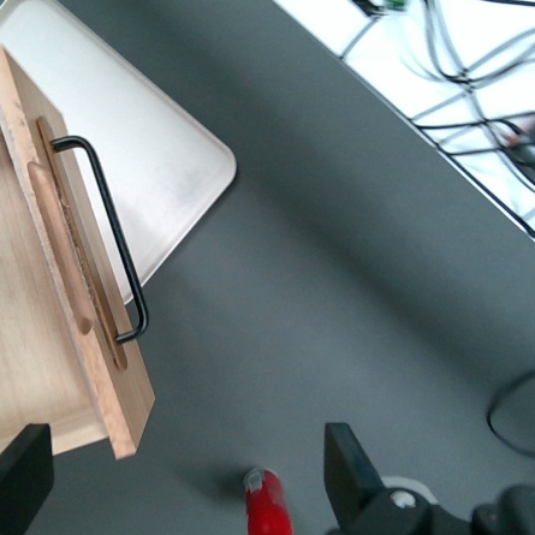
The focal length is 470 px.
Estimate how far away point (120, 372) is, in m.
0.36
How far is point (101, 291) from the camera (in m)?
0.36
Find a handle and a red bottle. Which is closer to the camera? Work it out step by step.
Handle: pixel (71, 141), depth ≈ 35.2 cm
Red bottle: pixel (269, 524), depth ≈ 50.5 cm
Compare the depths: 35.2 < 50.5
Closer to the camera: handle
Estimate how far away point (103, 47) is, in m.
0.61
